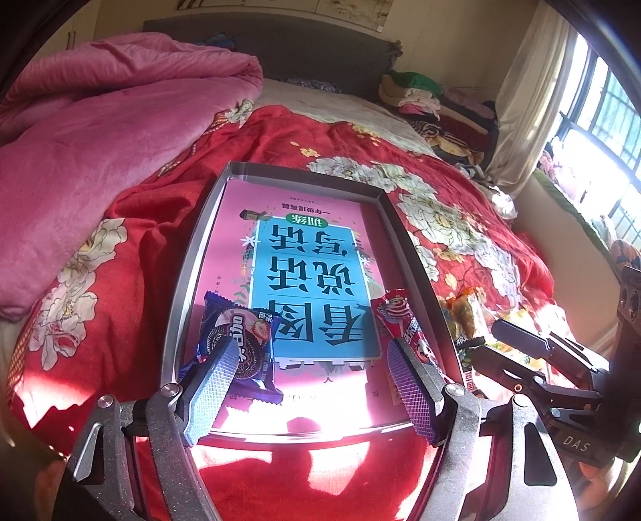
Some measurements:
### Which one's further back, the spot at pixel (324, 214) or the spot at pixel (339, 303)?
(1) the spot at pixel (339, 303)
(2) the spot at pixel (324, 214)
2

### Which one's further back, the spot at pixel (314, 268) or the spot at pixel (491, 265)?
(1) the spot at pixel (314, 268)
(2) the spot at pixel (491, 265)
2

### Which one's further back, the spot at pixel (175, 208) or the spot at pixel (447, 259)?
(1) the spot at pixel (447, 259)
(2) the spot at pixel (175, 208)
1

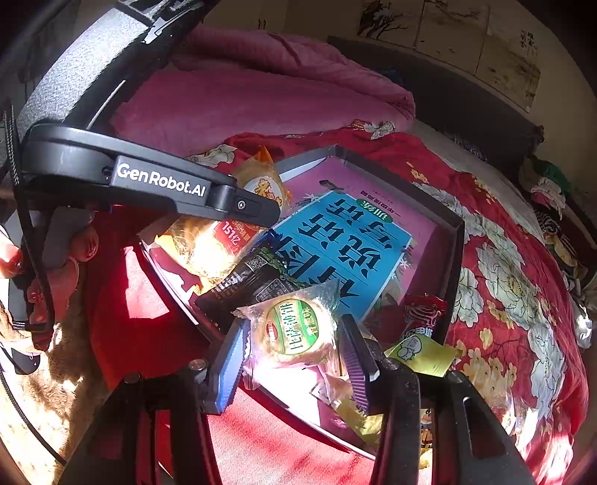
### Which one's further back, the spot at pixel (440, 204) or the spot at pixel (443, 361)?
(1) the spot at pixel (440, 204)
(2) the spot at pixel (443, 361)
1

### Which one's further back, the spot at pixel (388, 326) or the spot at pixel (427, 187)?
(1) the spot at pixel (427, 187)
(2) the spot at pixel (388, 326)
1

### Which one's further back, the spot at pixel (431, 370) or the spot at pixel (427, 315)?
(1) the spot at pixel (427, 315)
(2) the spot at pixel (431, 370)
1

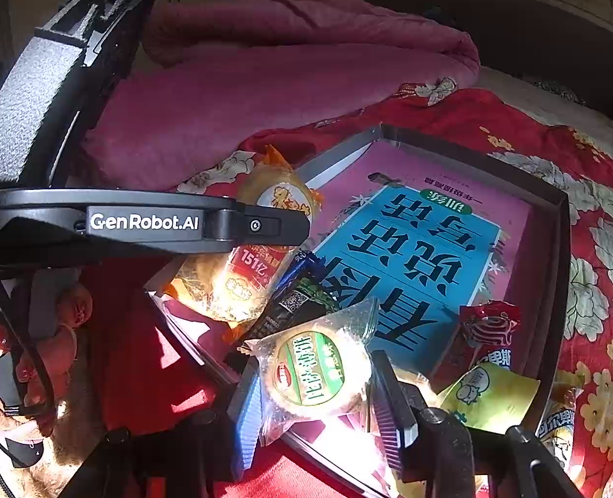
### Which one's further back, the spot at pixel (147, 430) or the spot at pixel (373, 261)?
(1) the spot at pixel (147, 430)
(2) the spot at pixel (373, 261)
2

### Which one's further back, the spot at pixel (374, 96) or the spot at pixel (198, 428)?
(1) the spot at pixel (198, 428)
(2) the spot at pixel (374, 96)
2

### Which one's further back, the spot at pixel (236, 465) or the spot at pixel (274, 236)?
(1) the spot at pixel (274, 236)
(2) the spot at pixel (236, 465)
1

